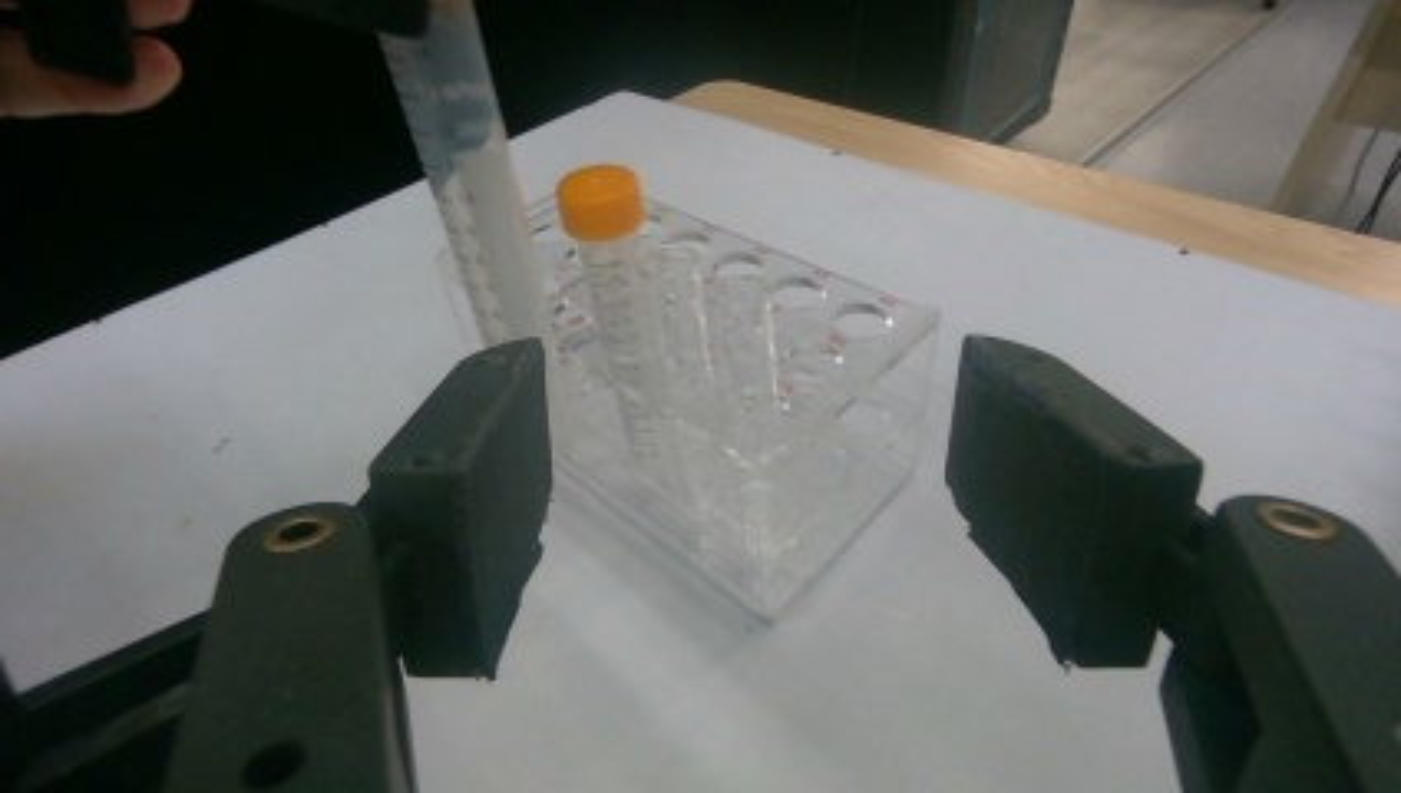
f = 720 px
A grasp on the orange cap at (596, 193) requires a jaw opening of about 2 cm.
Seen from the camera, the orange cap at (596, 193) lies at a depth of 17 cm.
